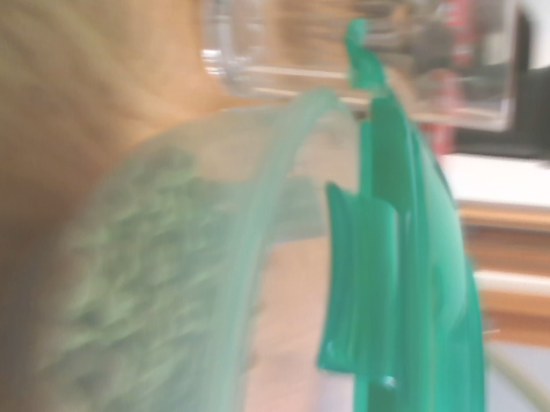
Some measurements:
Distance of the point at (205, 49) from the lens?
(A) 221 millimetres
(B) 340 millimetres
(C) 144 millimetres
B
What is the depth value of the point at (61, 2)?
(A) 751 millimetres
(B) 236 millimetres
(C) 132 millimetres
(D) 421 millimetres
B
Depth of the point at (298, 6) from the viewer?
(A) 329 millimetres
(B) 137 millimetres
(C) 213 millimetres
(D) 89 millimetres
A
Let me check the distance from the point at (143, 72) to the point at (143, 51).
8 millimetres
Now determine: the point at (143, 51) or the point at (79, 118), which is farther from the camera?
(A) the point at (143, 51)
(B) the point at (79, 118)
A
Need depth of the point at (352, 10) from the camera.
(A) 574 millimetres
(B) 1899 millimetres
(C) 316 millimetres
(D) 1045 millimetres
C
